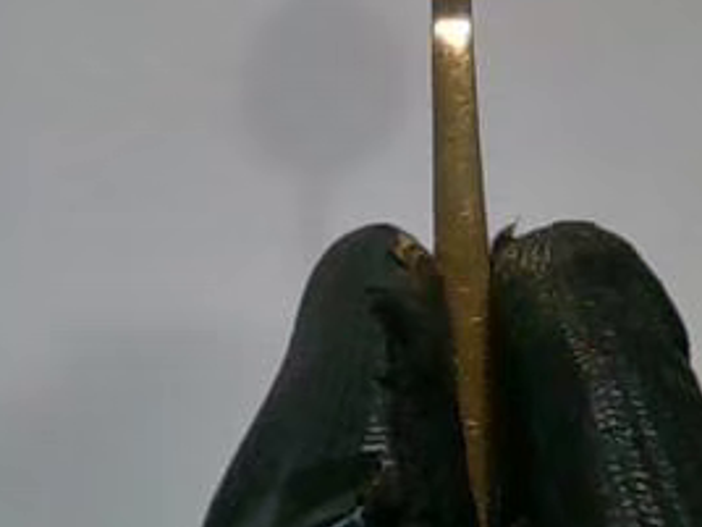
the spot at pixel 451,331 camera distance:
84 millimetres
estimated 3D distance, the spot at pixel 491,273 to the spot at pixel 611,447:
30 millimetres
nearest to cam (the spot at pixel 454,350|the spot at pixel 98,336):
the spot at pixel 454,350
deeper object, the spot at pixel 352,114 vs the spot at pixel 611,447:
the spot at pixel 352,114
